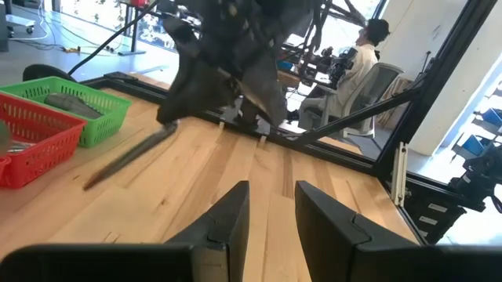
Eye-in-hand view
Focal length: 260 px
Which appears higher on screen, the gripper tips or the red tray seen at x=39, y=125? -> the red tray seen at x=39, y=125
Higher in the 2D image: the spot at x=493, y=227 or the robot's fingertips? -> the robot's fingertips
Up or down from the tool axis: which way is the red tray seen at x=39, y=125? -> down
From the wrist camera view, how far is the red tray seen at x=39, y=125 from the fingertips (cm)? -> 41
